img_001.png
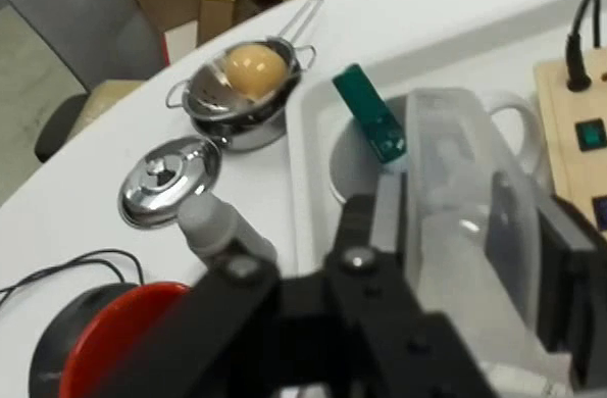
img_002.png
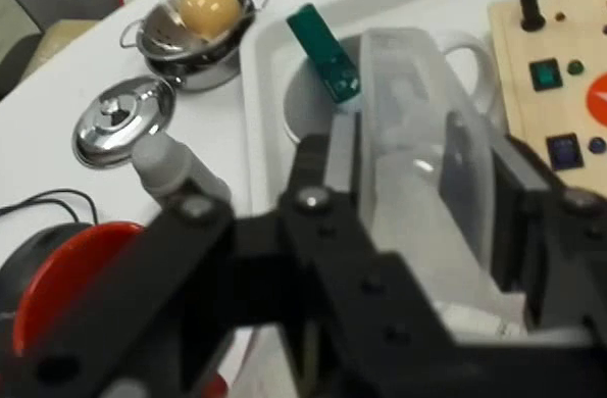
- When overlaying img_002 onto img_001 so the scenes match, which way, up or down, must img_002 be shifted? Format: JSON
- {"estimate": "down"}
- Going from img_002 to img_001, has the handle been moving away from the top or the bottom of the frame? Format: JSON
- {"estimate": "the top"}
